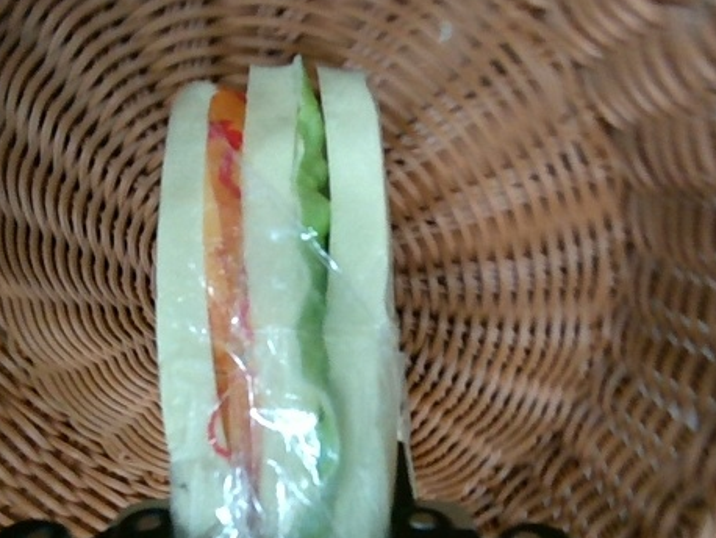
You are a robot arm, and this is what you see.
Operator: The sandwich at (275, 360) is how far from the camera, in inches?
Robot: I'd estimate 4.7 inches.
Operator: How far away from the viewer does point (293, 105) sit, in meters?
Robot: About 0.135 meters from the camera.
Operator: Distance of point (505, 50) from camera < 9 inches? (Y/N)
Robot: Y
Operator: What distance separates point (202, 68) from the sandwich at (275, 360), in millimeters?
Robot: Around 95 millimeters.
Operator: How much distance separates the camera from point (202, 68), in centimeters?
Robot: About 17.0 centimeters.
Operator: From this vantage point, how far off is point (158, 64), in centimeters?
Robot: Approximately 17.3 centimeters.
